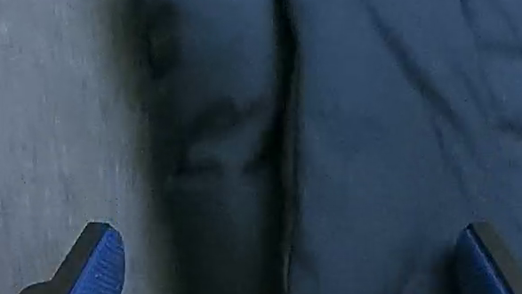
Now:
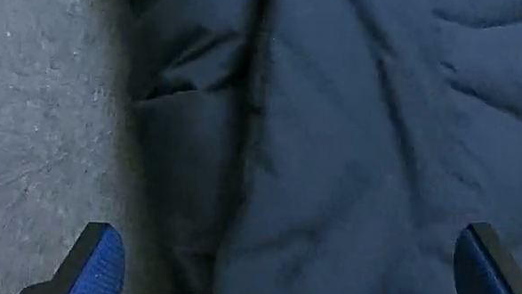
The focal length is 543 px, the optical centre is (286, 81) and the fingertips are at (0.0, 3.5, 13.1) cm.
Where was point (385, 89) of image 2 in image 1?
[430, 141]
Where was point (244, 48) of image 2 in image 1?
[275, 117]
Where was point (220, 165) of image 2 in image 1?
[260, 255]
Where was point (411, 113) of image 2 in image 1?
[460, 165]
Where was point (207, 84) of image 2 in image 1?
[240, 163]
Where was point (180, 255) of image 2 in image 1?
out of view
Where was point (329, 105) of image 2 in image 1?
[372, 175]
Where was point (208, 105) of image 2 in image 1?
[243, 187]
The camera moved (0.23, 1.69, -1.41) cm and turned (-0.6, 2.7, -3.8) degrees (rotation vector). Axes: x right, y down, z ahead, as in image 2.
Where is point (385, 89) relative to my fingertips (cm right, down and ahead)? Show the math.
Match in image 1: (430, 141)
Lens distortion: small
With the camera's turn undone = (430, 141) rotated by (0.6, -2.7, 3.8) degrees = (399, 143)
Disparity in y = 143 − 89 = 54 px
Pixels from centre = 143 − 81 = 62 px
Depth = (focal length × move down − pixels from centre × move ahead) / disparity = (543 × 1.69 − 62 × (-1.41)) / 54 = (917.67 − (-87.42)) / 54 = 1005.09 / 54 = 18.6 cm
Right of the camera = (x − centre x) × depth / focal length = (385 − 286) × 18.6 / 543 = 3.4 cm
Down from the camera = (y − centre y) × depth / focal length = (89 − 81) × 18.6 / 543 = 0.3 cm
Offset = (right, down, depth) − fingertips = (3.4, 0.3, 18.6) − (0.0, 3.5, 13.1) = (3.4, -3.2, 5.5) cm
Between the fingers? no
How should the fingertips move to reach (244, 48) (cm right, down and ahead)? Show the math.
Match in image 1: (275, 117)
Lens distortion: small
With the camera's turn undone = (275, 117) rotated by (0.6, -2.7, 3.8) degrees = (247, 110)
Disparity in y = 110 − 48 = 62 px
Pixels from centre = 110 − 81 = 29 px
Depth = (focal length × move down − pixels from centre × move ahead) / disparity = (543 × 1.69 − 29 × (-1.41)) / 62 = (917.67 − (-40.89)) / 62 = 958.56 / 62 = 15.5 cm
Right of the camera = (x − centre x) × depth / focal length = (244 − 286) × 15.5 / 543 = -1.2 cm
Down from the camera = (y − centre y) × depth / focal length = (48 − 81) × 15.5 / 543 = -0.9 cm
Offset = (right, down, depth) − fingertips = (-1.2, -0.9, 15.5) − (0.0, 3.5, 13.1) = (-1.2, -4.4, 2.4) cm
Between the fingers? no
